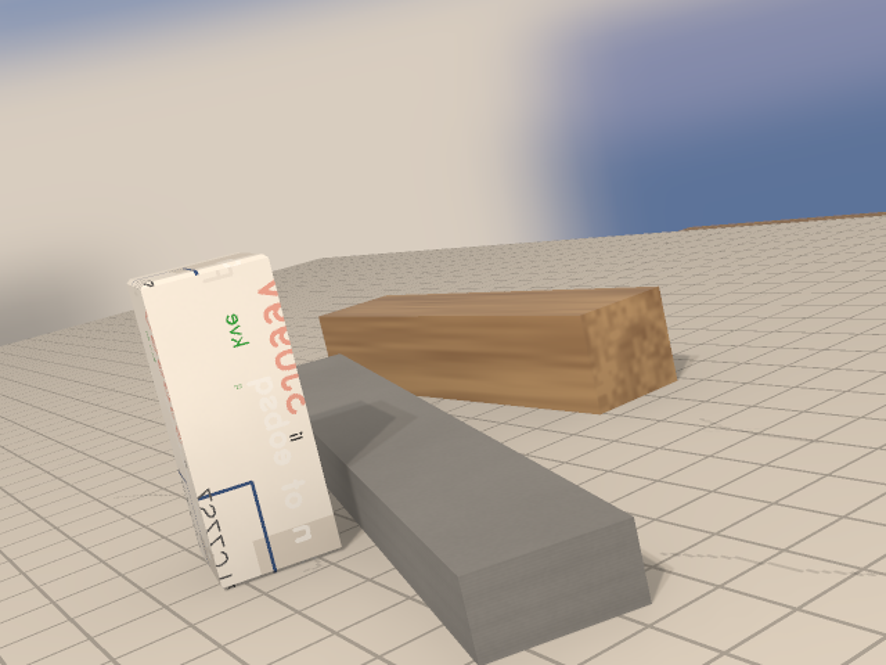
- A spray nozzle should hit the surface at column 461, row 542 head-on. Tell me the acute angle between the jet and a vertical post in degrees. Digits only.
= 0
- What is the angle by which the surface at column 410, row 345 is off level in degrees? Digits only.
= 90
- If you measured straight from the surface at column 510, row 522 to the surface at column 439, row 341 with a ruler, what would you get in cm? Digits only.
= 15
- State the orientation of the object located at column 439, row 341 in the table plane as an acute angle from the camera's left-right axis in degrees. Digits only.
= 54
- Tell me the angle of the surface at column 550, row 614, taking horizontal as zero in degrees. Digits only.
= 90
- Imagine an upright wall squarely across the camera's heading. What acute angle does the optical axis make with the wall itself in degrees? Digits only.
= 81
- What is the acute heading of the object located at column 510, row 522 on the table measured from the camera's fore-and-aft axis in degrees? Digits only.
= 15
